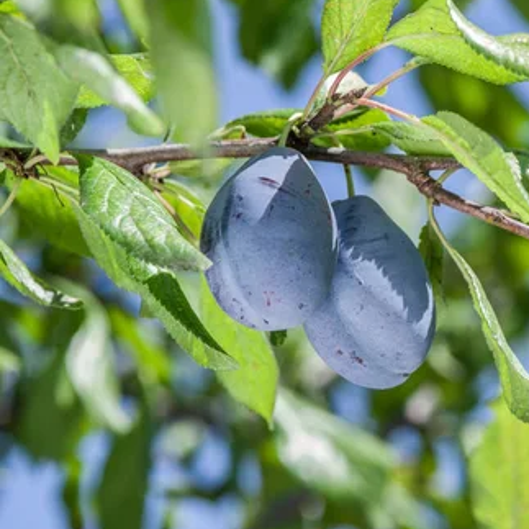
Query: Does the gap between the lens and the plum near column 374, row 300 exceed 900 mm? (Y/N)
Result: N.
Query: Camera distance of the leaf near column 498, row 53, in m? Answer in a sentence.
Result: In this image, the depth of the leaf near column 498, row 53 is roughly 0.372 m.
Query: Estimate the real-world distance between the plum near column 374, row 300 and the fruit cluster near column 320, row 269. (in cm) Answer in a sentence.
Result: A straight line from the plum near column 374, row 300 to the fruit cluster near column 320, row 269 would be 1.5 cm long.
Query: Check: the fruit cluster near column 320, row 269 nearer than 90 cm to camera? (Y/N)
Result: Y.
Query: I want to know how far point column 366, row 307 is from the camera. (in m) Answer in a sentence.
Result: From where the picture was taken, point column 366, row 307 is about 0.400 m away.
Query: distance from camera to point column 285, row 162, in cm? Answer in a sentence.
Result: The z-distance from the camera to point column 285, row 162 is 38.9 cm.
